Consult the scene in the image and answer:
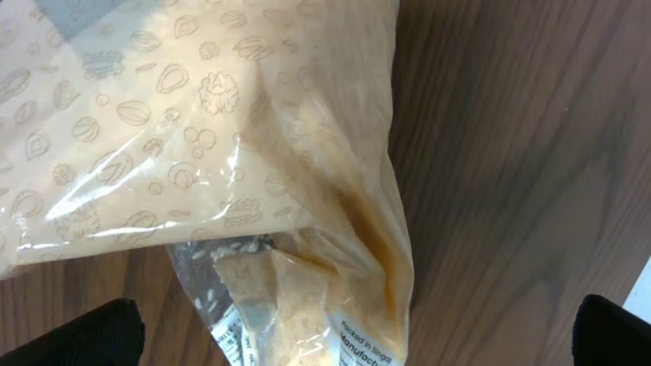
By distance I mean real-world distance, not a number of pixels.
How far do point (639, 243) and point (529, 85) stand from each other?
0.579ft

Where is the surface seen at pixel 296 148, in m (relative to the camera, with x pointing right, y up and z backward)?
(-0.006, 0.008, -0.090)

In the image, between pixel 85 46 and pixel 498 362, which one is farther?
pixel 498 362

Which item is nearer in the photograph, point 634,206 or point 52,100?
point 52,100

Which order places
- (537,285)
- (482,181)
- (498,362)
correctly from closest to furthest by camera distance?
(482,181) → (537,285) → (498,362)

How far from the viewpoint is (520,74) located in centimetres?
18.0

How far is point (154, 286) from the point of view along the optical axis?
16.3 centimetres

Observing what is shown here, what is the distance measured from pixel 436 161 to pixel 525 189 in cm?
6.5

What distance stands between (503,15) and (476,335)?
190 mm

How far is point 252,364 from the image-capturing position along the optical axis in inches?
6.66

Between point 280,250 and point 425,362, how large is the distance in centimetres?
14.7

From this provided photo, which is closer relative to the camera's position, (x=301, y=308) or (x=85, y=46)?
(x=85, y=46)

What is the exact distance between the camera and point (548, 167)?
0.696 feet

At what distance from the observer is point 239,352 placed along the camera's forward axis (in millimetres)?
172

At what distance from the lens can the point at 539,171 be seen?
8.32 inches

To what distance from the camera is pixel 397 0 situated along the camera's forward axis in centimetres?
14.5

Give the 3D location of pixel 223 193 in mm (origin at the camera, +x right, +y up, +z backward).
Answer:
(-21, -2, -82)

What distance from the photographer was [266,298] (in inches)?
6.24

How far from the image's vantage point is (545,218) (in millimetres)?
229

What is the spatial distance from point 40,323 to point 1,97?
0.354ft

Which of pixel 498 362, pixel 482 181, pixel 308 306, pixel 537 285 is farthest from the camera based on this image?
pixel 498 362

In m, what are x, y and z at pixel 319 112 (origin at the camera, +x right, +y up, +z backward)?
(-0.001, 0.016, -0.091)

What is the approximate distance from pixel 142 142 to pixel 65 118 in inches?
0.64
